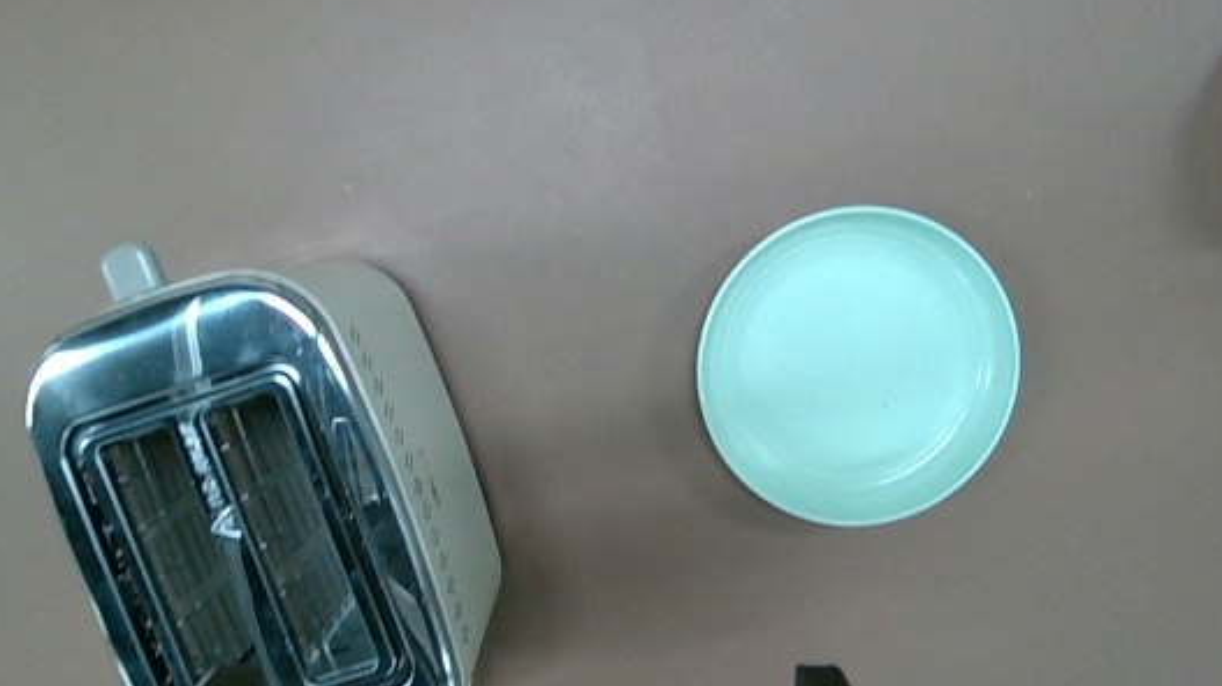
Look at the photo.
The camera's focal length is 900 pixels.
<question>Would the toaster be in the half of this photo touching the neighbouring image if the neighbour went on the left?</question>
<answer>yes</answer>
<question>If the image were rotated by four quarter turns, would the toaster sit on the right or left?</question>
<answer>left</answer>
